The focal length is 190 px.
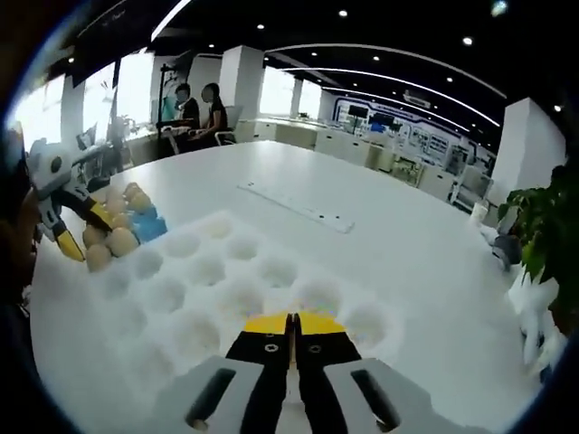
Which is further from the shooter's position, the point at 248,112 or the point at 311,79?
the point at 311,79

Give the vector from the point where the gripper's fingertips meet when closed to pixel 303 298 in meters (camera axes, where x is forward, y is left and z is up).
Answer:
(0.039, 0.001, -0.014)

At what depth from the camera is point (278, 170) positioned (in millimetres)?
577

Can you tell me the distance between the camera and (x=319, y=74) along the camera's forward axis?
4809mm

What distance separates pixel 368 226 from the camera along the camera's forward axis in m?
0.36

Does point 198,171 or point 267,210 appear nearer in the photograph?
point 267,210

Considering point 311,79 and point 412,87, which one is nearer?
point 412,87

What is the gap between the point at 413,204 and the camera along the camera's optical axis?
51.5 cm

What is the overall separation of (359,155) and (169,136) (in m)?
2.31

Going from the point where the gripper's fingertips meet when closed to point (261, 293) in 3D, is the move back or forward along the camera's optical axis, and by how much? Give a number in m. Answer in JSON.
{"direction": "forward", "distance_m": 0.039}

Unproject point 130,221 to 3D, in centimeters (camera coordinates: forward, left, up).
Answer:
(19.8, 22.7, 0.2)

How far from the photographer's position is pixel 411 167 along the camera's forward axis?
14.907 ft

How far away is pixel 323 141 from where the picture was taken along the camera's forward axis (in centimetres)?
249.8

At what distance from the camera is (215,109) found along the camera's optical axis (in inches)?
66.53

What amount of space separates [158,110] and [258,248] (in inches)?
74.67

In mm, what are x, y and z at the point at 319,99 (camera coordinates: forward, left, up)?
(5589, -965, 4345)

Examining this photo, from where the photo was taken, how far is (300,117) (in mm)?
5431

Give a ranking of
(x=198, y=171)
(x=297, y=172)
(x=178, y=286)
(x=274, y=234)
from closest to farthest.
(x=178, y=286)
(x=274, y=234)
(x=198, y=171)
(x=297, y=172)

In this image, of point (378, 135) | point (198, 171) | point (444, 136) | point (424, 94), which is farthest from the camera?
point (444, 136)

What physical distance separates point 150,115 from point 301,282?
15.064ft

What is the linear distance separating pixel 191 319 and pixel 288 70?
6574 mm

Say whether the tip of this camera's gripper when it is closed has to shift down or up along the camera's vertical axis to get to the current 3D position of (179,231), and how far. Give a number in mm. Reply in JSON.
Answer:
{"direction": "up", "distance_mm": 45}

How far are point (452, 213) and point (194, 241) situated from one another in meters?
0.79

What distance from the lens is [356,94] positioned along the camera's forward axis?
5.51 metres

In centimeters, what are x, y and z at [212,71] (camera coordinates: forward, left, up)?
(337.2, 201.8, 384.1)

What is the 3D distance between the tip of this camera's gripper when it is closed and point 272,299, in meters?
0.05

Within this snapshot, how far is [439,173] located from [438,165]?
12.59 inches
